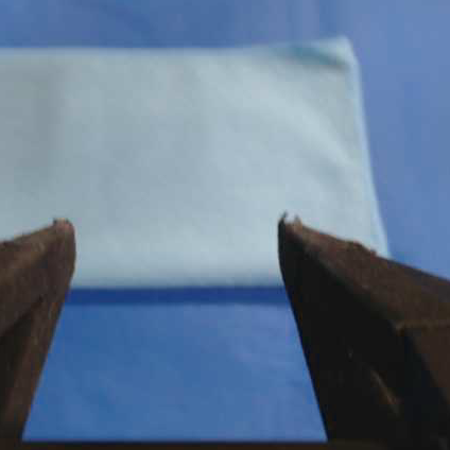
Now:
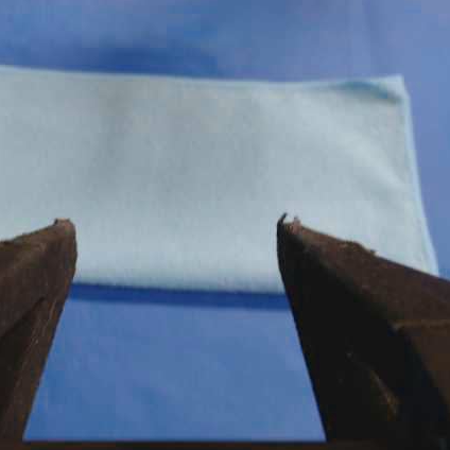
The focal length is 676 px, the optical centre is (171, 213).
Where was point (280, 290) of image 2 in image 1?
[234, 285]
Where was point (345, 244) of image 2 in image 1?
on the gripper
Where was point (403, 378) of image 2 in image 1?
on the gripper
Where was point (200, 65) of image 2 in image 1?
[138, 33]
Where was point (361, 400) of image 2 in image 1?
on the gripper
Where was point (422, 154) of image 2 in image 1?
[372, 126]
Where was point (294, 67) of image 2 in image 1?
[238, 31]
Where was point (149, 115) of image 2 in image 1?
[87, 95]
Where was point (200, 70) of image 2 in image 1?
[138, 39]
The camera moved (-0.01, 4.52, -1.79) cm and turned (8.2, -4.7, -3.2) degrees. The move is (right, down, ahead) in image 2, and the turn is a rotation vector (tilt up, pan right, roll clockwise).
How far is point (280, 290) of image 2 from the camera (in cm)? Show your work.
Match in image 1: (234, 285)
Lens distortion: small
Without the rotation = (234, 285) rotated by (-8.2, 4.7, 3.2) degrees = (286, 392)
Shift in y = 392 - 290 = 102 px
Pixels from centre = 392 - 213 = 179 px
Depth = (focal length * move down - pixels from centre * move ahead) / shift = (676 * 4.52 - 179 * (-1.79)) / 102 = (3055.52 - (-320.41)) / 102 = 3375.93 / 102 = 33.1 cm
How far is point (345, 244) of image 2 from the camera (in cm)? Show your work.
Match in image 1: it moves with the camera, so can't triangulate
Depth ~ 13.9 cm
